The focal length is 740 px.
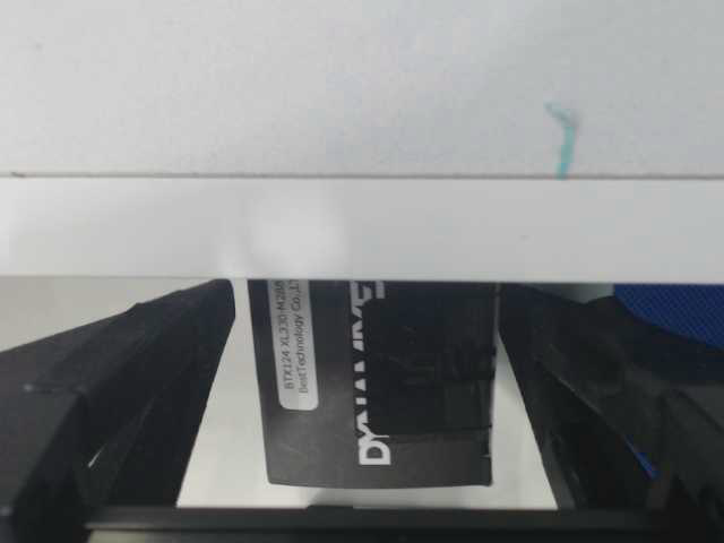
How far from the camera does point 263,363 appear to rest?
5.66 inches

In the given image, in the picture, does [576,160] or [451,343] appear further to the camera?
[451,343]

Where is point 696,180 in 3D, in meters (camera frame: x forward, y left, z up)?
(0.094, -0.043, 0.013)

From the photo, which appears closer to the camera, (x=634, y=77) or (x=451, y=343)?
(x=634, y=77)

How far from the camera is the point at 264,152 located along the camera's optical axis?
0.10 metres

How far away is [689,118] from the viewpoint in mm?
91

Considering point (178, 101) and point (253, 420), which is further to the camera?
point (253, 420)

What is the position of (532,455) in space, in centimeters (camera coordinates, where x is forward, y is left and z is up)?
(19.7, -4.7, -4.7)

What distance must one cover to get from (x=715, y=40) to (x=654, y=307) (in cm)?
10.9

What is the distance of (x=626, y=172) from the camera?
9.4cm

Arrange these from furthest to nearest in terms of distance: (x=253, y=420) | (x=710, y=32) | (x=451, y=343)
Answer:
(x=253, y=420) → (x=451, y=343) → (x=710, y=32)

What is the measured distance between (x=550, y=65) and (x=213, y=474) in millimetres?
165

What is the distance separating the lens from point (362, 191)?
9.7 cm

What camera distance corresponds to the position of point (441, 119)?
0.09m

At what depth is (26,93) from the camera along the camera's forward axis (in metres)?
0.10

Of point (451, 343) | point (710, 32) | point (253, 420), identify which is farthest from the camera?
point (253, 420)

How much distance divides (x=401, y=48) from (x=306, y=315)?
2.38 inches

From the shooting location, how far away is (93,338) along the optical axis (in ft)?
0.36

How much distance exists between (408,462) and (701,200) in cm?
7.9

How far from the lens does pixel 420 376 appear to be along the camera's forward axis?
0.464ft

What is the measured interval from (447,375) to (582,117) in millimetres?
63

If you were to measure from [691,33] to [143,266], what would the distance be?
3.03 inches

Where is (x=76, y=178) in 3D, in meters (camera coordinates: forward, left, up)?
(0.100, 0.038, 0.014)
